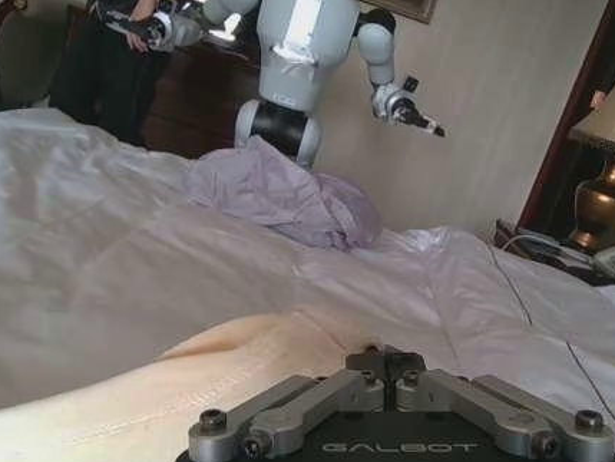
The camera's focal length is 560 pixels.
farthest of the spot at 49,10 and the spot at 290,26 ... The spot at 49,10.
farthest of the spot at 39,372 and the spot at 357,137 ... The spot at 357,137.
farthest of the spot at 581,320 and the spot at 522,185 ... The spot at 522,185.
